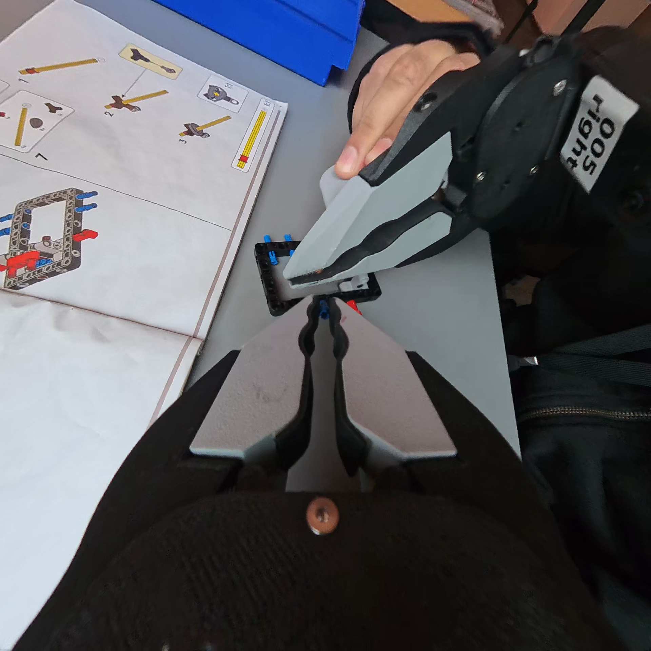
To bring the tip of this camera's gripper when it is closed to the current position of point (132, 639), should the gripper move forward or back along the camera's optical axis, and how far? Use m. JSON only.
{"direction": "back", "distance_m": 0.115}

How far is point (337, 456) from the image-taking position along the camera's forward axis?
16.5 cm

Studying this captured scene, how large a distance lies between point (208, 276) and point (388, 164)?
0.411ft

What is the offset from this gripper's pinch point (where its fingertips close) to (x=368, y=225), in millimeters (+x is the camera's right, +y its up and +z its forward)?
(22, 36, -14)

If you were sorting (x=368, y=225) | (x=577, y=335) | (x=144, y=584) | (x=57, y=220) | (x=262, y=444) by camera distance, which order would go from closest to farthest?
(x=144, y=584), (x=262, y=444), (x=368, y=225), (x=57, y=220), (x=577, y=335)

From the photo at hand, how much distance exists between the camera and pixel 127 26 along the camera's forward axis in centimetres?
25.0

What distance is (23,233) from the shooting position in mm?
151

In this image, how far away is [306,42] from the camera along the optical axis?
11.27 inches

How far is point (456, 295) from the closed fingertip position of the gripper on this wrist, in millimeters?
165

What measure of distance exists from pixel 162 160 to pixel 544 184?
35.3 cm

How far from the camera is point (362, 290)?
0.210 meters

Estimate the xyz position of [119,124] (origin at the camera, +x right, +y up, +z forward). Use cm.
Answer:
(-15.2, 14.8, 20.1)

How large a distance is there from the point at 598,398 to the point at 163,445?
0.302 meters

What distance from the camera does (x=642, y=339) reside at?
20.1cm

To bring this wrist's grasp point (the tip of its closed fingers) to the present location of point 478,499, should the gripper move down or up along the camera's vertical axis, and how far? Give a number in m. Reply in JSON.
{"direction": "down", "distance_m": 0.051}

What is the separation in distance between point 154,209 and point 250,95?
0.173 meters

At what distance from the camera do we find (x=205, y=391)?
0.261ft

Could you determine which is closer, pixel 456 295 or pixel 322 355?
pixel 322 355

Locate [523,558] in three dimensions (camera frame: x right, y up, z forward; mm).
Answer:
(34, -40, 46)

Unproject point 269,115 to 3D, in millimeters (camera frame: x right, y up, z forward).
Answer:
(-54, 203, 264)

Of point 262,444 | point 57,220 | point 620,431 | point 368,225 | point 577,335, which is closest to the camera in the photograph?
point 262,444

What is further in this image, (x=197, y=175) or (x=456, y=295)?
(x=456, y=295)

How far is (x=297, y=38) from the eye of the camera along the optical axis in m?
0.285

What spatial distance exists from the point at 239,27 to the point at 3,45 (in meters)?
0.200

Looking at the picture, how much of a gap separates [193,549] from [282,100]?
365 millimetres

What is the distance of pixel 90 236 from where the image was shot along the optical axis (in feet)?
0.532

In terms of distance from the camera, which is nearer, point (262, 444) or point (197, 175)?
point (262, 444)
